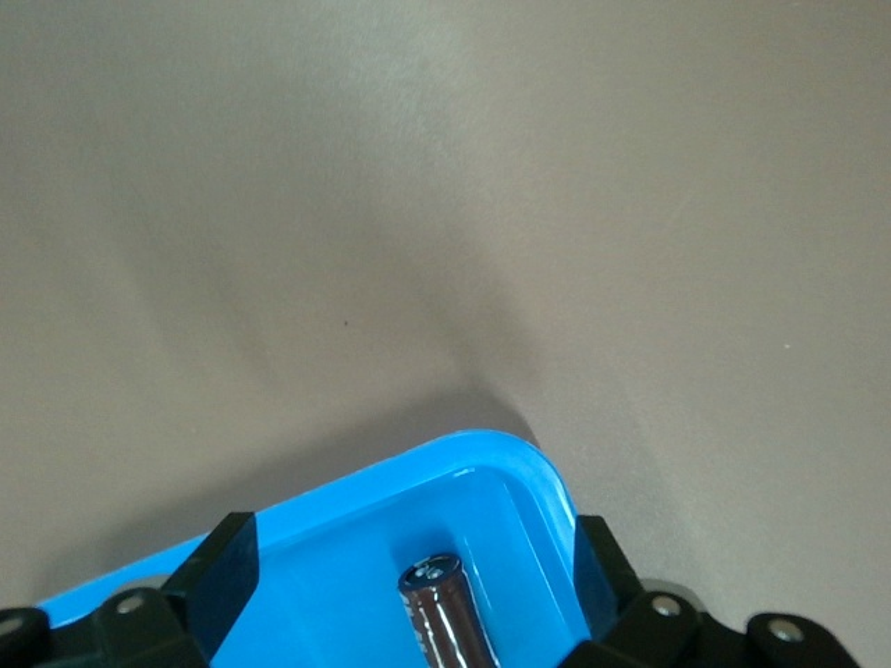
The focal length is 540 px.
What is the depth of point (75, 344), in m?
0.25
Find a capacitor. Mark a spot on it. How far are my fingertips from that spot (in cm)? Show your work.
Where the fingertips would meet: at (416, 543), depth ≈ 16.4 cm
Capacitor: at (448, 617), depth ≈ 22.0 cm
Ahead = object depth - fingertip depth = 22.0 - 16.4 = 5.6 cm
Right of the fingertips ≈ 1.0 cm
Down from the fingertips ≈ 5.2 cm
Straight-line distance = √(ahead² + right² + down²) = √(5.6² + 1.0² + 5.2²) = 7.7 cm
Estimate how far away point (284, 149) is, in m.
0.24
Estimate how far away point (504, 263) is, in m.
0.24
